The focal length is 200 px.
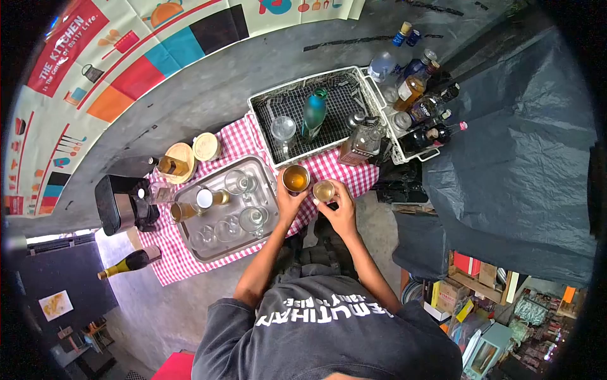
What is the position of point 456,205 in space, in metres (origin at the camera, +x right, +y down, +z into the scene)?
(0.658, 0.065, 0.655)

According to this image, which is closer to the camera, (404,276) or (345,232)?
(345,232)

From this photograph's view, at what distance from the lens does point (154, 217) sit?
2.103 feet

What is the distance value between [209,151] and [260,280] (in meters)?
0.456

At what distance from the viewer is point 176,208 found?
503mm

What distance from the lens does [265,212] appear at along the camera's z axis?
0.680m

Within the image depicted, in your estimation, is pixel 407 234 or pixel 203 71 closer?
pixel 203 71

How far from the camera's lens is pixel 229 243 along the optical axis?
66.1 centimetres

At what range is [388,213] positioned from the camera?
145.1 cm

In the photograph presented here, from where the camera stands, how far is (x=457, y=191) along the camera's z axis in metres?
0.654

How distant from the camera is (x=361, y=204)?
4.675 ft

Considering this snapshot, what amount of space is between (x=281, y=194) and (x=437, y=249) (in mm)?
996

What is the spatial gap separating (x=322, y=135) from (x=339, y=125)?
73mm

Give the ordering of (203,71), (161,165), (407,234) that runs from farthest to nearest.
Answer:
1. (407,234)
2. (161,165)
3. (203,71)

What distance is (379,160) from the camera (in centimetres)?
65.1

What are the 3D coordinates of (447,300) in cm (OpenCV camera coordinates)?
(86.6, 66.1, 80.1)

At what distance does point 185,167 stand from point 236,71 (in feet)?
1.263

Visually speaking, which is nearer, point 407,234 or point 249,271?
point 249,271

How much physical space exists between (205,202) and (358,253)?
1.482ft

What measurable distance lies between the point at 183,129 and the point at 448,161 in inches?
43.05

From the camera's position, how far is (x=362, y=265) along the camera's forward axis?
1.363 feet

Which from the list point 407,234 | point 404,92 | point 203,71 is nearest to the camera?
point 203,71

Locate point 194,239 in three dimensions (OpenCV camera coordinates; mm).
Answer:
(-413, 182, 635)
